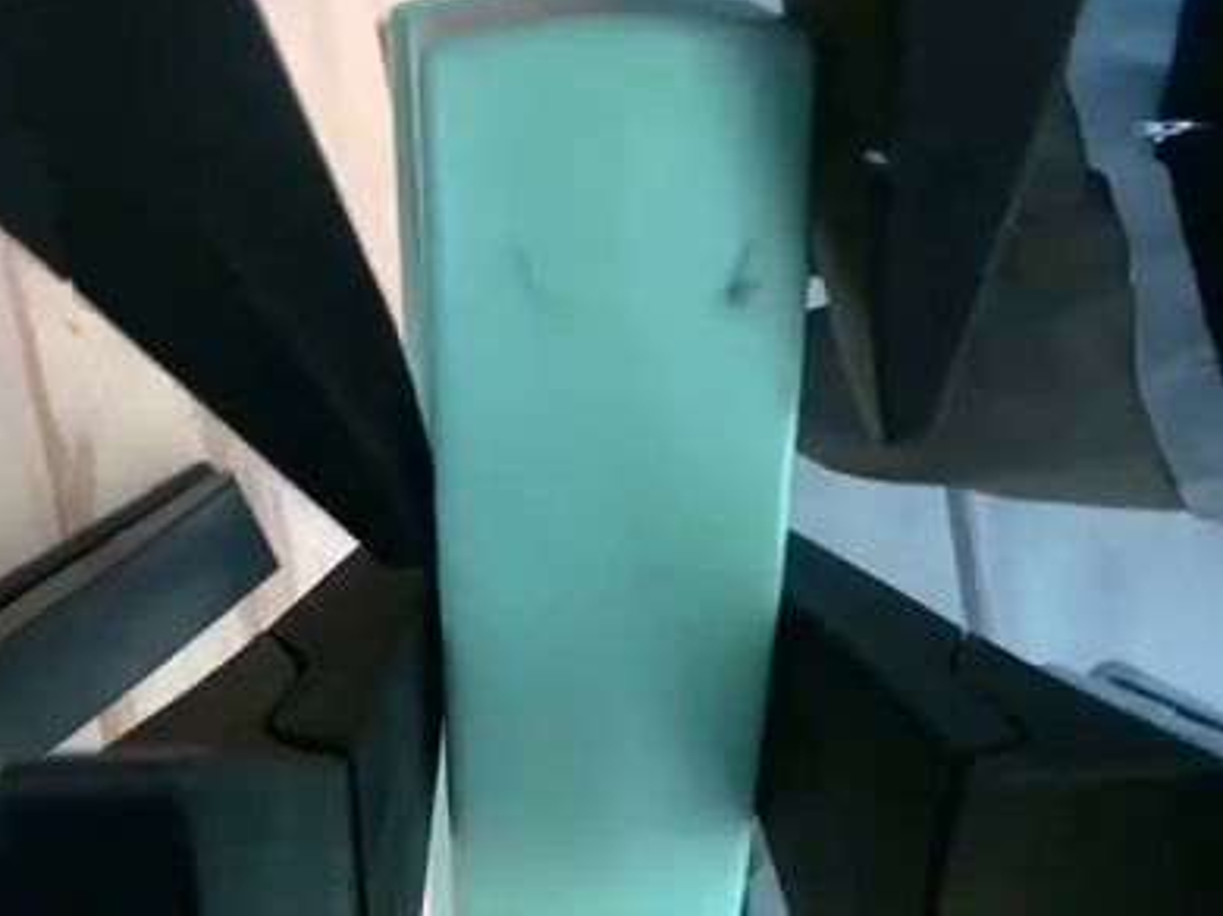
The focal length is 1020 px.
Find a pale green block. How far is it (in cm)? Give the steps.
Pixel: (600, 415)
Opposite edges: (434, 450), (791, 450)
Size in pixels = 791 - 434 = 357 px
Real size ~ 2.7 cm
Distance = focal length * real size / size in pixels = 1020 * 2.7 / 357 = 7.7 cm
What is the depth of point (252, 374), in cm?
7.0
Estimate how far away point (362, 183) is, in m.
0.36
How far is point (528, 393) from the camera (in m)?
0.08
